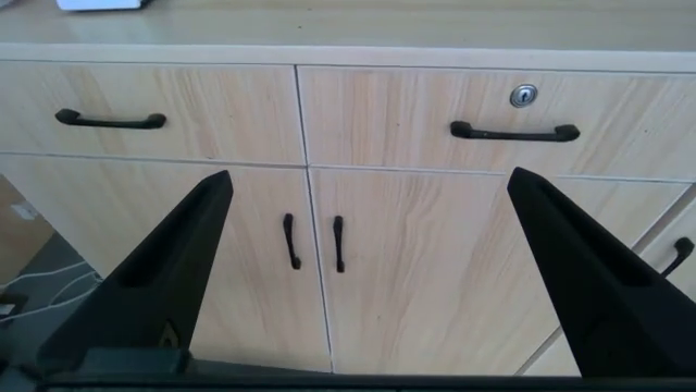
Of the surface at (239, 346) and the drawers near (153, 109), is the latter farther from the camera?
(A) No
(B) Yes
A
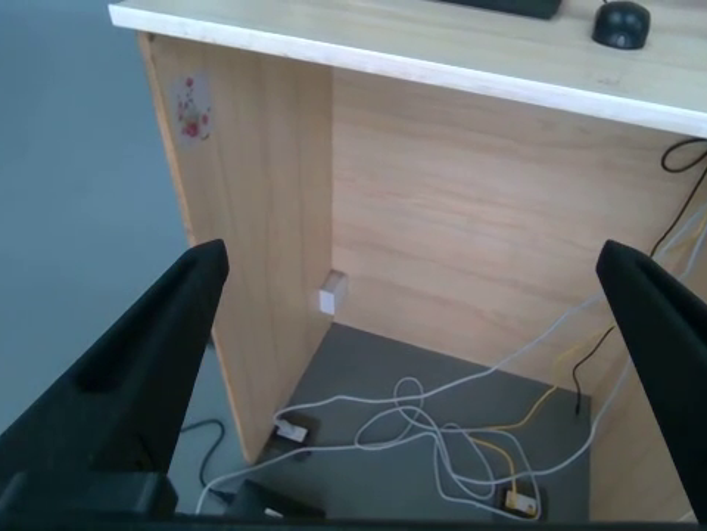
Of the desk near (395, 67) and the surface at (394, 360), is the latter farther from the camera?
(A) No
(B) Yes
B
